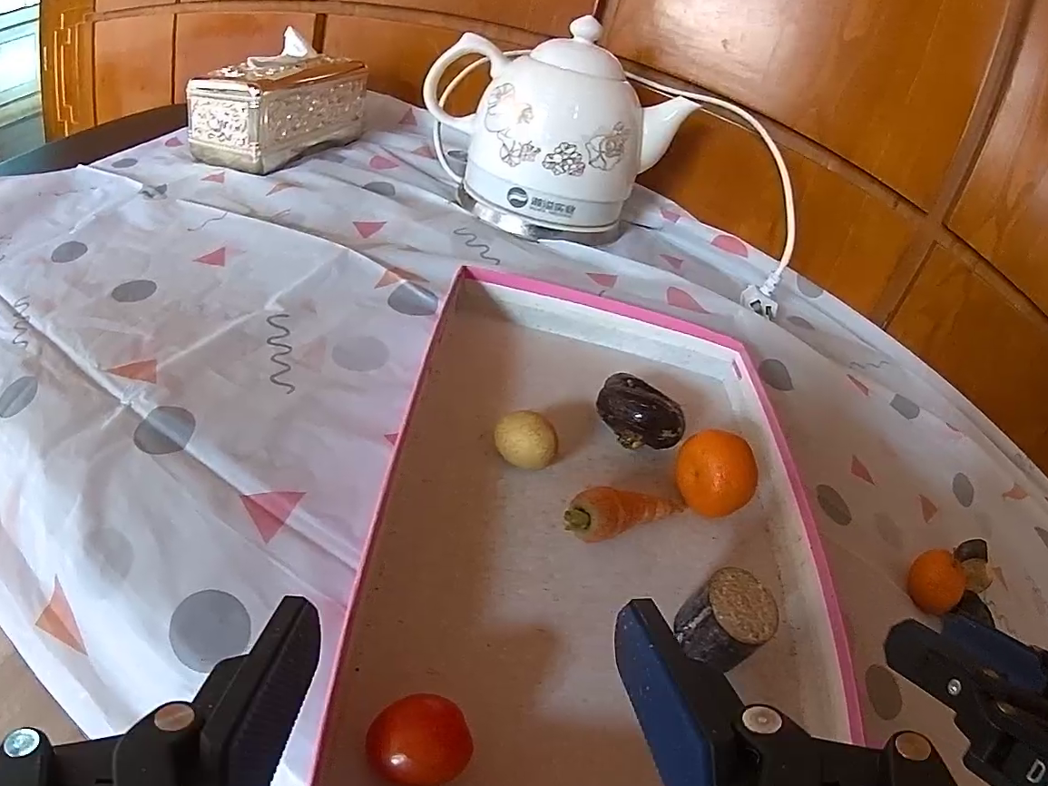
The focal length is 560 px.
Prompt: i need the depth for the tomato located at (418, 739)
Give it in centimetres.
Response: 13.7cm

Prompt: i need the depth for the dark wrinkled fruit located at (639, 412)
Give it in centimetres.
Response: 24.7cm

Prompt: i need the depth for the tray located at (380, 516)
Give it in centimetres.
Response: 18.4cm

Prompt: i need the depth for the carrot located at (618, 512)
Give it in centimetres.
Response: 21.5cm

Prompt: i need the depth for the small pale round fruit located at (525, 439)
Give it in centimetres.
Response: 23.3cm

